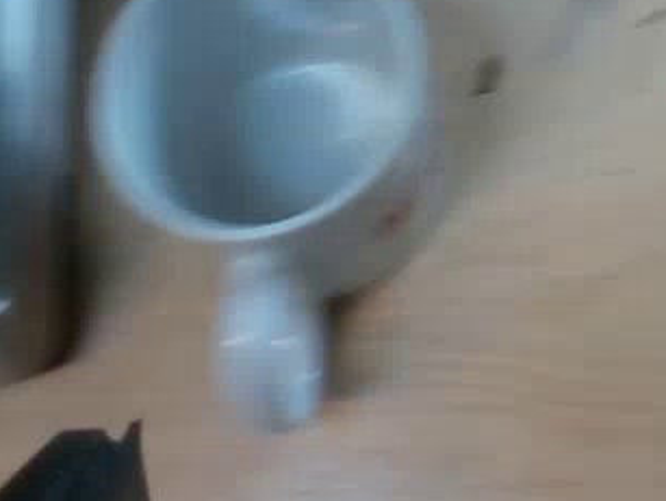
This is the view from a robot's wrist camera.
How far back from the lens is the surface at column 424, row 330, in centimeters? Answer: 40.8
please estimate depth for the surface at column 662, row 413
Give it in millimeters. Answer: 391
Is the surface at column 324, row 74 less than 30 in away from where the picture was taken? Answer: Yep.
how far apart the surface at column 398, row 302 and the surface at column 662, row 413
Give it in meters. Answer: 0.086
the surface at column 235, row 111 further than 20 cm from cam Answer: Yep.
